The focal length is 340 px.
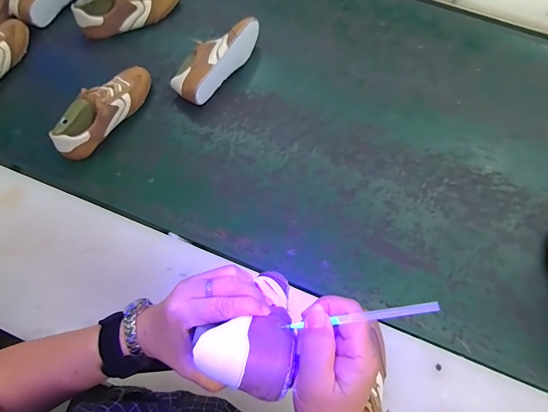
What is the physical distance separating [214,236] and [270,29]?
0.564m

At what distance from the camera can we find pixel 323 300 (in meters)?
0.275

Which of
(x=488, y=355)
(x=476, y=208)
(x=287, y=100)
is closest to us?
(x=488, y=355)

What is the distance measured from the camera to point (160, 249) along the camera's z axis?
653 millimetres

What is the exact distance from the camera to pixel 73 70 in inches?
32.72

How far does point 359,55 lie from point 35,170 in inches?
30.55

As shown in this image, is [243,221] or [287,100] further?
[287,100]

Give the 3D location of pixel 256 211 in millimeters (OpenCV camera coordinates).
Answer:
(-35, 10, 692)

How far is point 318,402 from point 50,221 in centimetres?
58.7

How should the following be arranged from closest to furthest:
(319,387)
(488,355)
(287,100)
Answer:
(319,387) < (488,355) < (287,100)

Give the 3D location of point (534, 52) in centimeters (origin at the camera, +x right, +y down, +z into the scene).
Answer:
(65.8, -38.7, 86.7)

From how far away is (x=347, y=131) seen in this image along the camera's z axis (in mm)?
778

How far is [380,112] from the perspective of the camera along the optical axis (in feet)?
2.616

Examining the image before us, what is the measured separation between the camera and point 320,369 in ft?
0.811

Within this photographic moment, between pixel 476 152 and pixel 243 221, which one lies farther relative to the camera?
pixel 476 152

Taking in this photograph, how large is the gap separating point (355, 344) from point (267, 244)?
41.2 cm

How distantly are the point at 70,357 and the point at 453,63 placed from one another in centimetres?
96.4

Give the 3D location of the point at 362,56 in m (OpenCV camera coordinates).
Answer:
(0.223, -0.375, 0.864)

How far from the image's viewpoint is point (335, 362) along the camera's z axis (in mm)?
258

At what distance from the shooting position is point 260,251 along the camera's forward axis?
2.138 ft

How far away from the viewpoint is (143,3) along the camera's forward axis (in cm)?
84.6

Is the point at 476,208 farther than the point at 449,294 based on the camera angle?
Yes

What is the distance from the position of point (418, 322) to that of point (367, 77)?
1.861 ft
